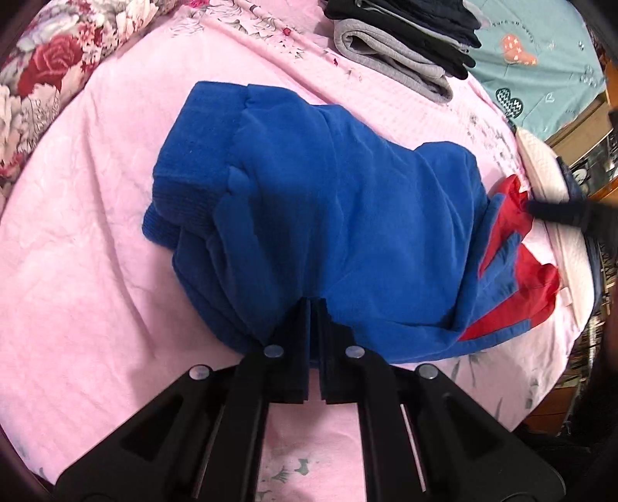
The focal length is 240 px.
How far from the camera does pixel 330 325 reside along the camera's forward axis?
92mm

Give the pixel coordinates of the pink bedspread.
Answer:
[77,270]

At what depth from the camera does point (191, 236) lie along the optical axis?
100 mm

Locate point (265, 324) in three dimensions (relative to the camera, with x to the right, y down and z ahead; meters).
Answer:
(-0.019, 0.034, 0.098)

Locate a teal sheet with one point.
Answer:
(541, 58)

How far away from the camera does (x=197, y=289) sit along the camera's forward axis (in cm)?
10.3

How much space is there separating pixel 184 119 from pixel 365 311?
0.141 m

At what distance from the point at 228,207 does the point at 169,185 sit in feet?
0.092

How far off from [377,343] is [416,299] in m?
0.044

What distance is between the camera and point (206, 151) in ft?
0.294

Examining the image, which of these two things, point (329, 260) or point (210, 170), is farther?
point (329, 260)

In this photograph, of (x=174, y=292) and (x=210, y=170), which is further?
(x=174, y=292)

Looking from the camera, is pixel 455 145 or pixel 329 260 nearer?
pixel 329 260

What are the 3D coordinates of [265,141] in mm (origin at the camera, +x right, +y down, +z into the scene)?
(-20, -47, 100)

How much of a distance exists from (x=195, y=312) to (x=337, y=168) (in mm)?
108

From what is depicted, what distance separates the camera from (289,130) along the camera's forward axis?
0.360 ft

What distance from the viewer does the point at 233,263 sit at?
0.092 meters

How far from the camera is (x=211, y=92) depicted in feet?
0.341

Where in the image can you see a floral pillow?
(43,77)

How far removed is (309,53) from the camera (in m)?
0.235
